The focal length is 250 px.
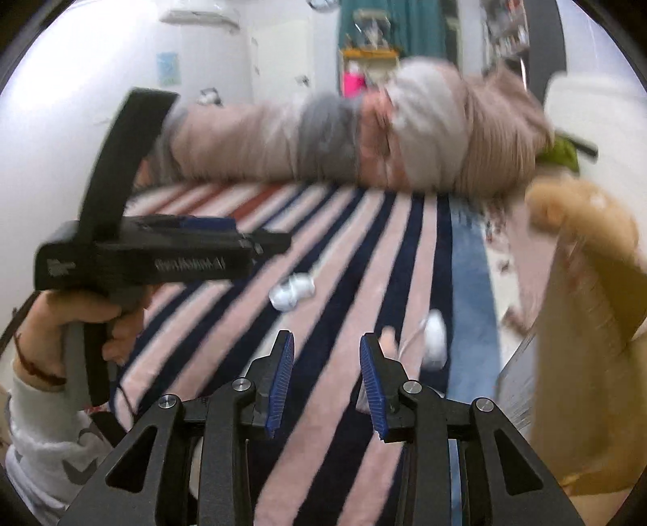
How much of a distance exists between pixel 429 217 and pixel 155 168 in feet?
2.813

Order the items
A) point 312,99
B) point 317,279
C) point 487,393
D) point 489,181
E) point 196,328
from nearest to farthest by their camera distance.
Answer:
point 487,393 → point 196,328 → point 317,279 → point 489,181 → point 312,99

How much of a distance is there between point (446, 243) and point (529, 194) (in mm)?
203

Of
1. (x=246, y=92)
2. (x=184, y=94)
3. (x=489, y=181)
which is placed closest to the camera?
(x=489, y=181)

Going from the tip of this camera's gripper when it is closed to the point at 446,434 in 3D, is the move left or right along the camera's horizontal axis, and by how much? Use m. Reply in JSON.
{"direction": "right", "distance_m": 0.034}

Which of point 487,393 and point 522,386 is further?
point 487,393

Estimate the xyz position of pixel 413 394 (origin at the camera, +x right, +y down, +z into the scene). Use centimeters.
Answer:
(3.0, 3.9, 7.2)

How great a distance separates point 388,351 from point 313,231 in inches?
10.87

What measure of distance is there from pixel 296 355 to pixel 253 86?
3768mm

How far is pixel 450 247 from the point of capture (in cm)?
40.0

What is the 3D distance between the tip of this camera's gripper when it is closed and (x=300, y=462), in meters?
0.129

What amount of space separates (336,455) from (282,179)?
651 millimetres

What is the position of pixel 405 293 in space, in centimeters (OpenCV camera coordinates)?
(11.1, 2.3, 32.1)

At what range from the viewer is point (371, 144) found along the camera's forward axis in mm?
522

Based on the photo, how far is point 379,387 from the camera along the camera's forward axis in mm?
80

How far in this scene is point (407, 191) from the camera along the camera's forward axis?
1.902 feet

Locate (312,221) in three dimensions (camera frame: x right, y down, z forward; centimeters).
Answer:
(-2.1, -10.6, 47.9)

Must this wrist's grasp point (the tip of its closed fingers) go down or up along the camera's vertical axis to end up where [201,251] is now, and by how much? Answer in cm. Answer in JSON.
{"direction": "up", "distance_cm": 4.9}

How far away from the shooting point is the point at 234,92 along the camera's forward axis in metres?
2.412

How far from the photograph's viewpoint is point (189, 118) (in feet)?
1.884

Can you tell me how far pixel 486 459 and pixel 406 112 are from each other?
1.891 ft

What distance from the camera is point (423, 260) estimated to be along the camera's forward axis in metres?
0.373

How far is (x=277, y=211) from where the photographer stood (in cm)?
52.1

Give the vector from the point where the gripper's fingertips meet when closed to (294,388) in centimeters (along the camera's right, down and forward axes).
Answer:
(-2.9, 7.3, 9.8)

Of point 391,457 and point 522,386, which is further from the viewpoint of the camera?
point 391,457

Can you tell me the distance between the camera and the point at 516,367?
0.520 ft
